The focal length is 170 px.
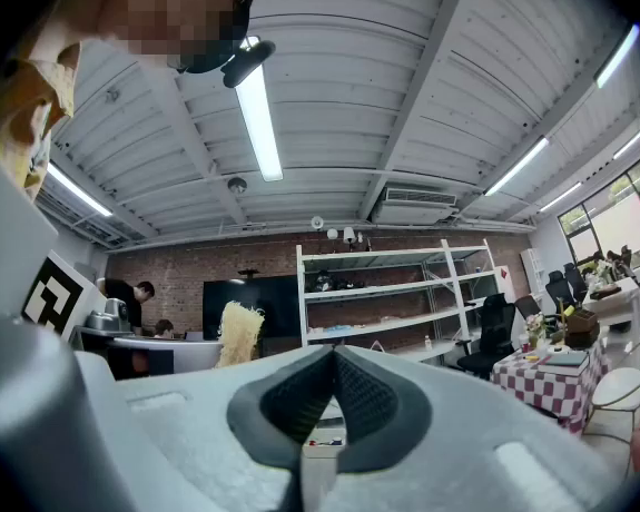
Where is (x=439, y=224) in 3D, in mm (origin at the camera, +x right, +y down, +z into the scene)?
(2296, -631, 2787)

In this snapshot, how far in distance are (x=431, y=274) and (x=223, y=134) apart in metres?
3.328

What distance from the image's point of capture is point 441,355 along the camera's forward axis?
77.68 inches

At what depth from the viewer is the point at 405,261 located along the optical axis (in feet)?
7.838

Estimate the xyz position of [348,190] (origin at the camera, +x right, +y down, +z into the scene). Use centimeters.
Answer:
(42.5, -97.7, 239.9)

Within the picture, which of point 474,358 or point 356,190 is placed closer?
point 474,358

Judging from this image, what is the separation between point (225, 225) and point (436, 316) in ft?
10.949

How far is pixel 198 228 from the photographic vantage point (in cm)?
265.8

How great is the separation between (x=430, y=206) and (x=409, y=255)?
0.988 meters

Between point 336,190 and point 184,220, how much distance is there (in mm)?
2641

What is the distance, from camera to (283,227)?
2.594 metres

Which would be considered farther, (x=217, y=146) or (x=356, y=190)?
(x=356, y=190)

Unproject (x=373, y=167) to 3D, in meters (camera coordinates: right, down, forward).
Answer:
(0.679, -1.154, 1.974)

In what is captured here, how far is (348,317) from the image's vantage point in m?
2.283

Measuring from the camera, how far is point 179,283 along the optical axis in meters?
2.339

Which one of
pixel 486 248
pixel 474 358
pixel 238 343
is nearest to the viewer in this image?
pixel 238 343

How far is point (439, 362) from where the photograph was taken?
6.403 ft

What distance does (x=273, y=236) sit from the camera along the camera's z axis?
2.677 metres

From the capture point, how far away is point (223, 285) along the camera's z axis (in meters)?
1.918

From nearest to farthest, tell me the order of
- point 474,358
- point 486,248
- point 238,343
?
1. point 238,343
2. point 474,358
3. point 486,248

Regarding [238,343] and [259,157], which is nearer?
[238,343]

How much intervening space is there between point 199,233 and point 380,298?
3.130 m

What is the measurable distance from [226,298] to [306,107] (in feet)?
7.211
